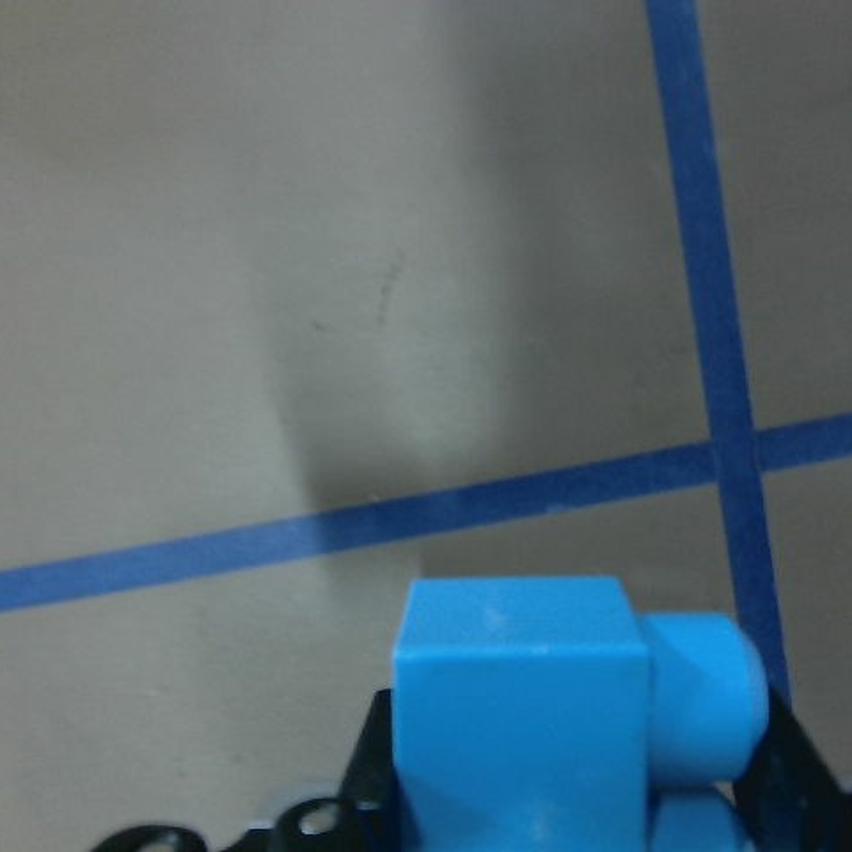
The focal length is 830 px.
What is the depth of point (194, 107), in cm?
17.7
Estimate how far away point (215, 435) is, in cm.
19.3
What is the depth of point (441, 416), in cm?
19.1
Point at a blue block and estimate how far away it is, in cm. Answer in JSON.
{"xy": [520, 696], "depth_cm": 12.4}
